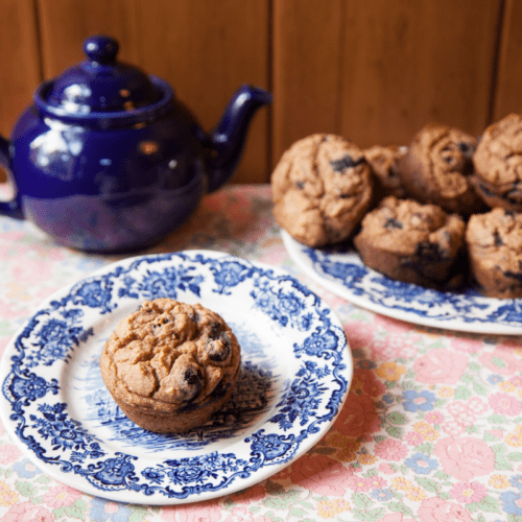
The teapot lid knob seen at [100, 49] — depth?
Answer: 24.7 inches.
How far from the camera would you say the teapot lid seen at [102, 88] is?
Answer: 24.6 inches.
Find the depth of the chocolate chip muffin seen at [170, 365].
Answer: 20.2 inches.
How far is the teapot spout seen at [233, 133] from me, looking through this camera?
Answer: 26.7 inches.
Check: the spot at pixel [463, 119] nearer than 50 inches to camera? (Y/N)
Answer: Y.
Which is closest to the camera between the spot at pixel [132, 196] and the spot at pixel [184, 430]?
Answer: The spot at pixel [184, 430].
How far away from the viewer does the spot at pixel [489, 383] sit?
Answer: 22.2 inches.
